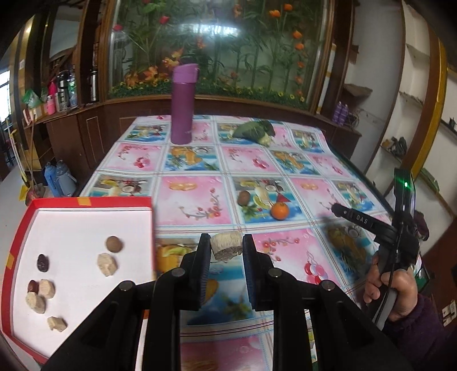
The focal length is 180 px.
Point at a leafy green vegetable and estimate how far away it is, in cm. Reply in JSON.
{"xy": [254, 131], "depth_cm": 52.3}
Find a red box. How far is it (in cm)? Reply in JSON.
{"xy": [85, 202], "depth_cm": 22.2}
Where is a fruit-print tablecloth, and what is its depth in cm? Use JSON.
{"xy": [194, 199], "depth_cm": 31.2}
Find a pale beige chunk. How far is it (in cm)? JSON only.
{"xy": [226, 246], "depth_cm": 11.7}
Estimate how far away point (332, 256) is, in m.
0.246
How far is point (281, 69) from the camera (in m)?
1.166
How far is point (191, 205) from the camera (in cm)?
29.8
